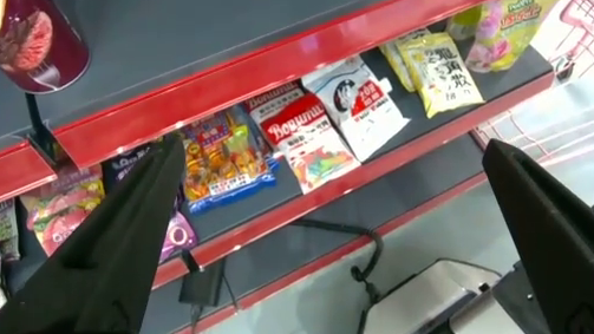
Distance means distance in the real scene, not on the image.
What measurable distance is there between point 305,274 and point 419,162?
0.49 m

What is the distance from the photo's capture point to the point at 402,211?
1.13 metres

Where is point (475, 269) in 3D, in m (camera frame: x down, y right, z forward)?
(0.257, 0.445, 0.946)

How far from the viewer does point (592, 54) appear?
1398mm

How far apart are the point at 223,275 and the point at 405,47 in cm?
73.6

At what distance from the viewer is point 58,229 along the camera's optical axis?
0.66 meters

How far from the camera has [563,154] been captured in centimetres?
135.1

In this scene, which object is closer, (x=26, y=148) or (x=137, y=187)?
(x=137, y=187)

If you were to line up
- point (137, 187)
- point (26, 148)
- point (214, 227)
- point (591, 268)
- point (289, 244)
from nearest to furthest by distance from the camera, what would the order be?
point (591, 268) < point (137, 187) < point (26, 148) < point (214, 227) < point (289, 244)

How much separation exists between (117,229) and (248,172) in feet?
2.04

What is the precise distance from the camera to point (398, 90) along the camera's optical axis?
2.668 feet

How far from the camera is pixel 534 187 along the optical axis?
9.9 cm

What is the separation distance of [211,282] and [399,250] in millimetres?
563

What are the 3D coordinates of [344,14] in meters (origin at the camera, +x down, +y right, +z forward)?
(-0.143, 0.045, 0.362)

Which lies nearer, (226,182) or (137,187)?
(137,187)

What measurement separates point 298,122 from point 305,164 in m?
0.08

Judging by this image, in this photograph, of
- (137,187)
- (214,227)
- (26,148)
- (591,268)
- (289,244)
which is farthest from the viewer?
(289,244)

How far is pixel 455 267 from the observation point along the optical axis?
0.95m

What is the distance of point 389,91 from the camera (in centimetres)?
81.2

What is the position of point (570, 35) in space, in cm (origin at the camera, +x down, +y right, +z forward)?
(-43.4, 90.7, 124.3)

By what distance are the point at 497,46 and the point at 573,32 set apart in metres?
0.69

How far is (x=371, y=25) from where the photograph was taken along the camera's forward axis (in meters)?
0.37

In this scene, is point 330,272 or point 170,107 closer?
point 170,107
